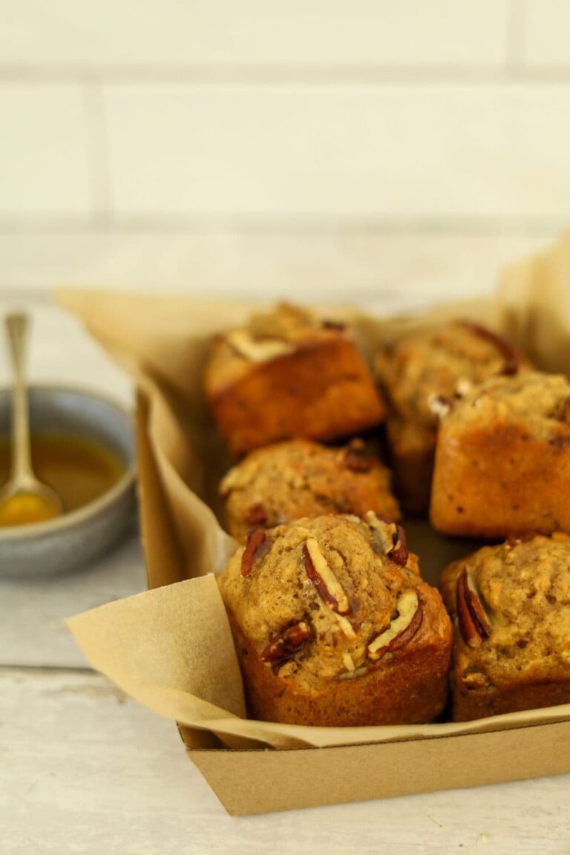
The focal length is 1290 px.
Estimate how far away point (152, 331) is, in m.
0.457
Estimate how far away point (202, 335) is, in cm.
46.3
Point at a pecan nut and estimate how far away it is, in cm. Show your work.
Location: (323, 578)
Opposite edges: (305, 543), (344, 614)
Size in pixels = sqrt((344 - 305)**2 + (614 - 543)**2) = 81 px
Actual size ~ 2.1 cm
Distance = focal length * actual size / size in pixels = 1290 * 2.1 / 81 = 33.4 cm
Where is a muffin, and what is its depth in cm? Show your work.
Location: (337, 626)
Opposite edges: (237, 551), (443, 706)
Size in pixels = sqrt((443 - 237)**2 + (706 - 551)**2) = 258 px
Actual size ~ 6.7 cm
Distance = focal length * actual size / size in pixels = 1290 * 6.7 / 258 = 33.5 cm
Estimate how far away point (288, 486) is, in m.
0.388
